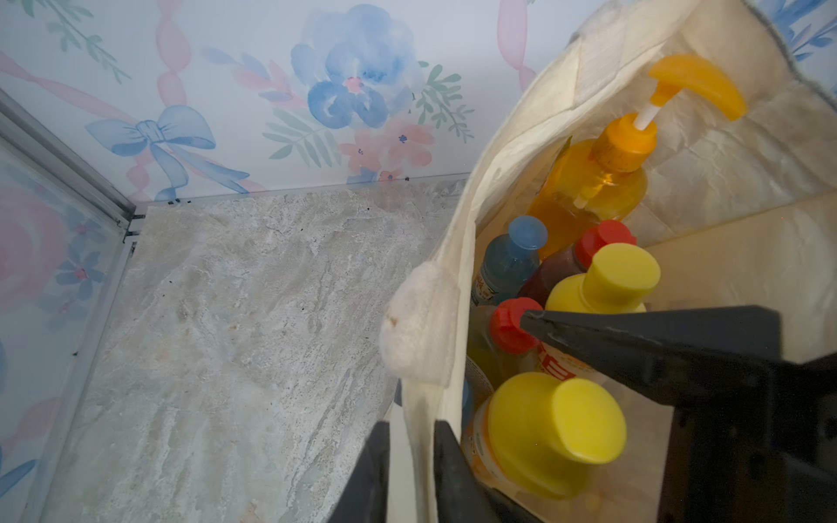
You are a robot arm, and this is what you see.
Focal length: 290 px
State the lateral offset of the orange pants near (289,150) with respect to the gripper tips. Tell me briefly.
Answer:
I can't spot any orange pants.
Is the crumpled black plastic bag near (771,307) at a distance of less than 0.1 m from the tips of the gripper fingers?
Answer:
I can't tell, because I don't see any crumpled black plastic bag.
How much distance separates the camera from the small blue bottle? Tell me briefly.
Answer:
Maybe 0.258 m.
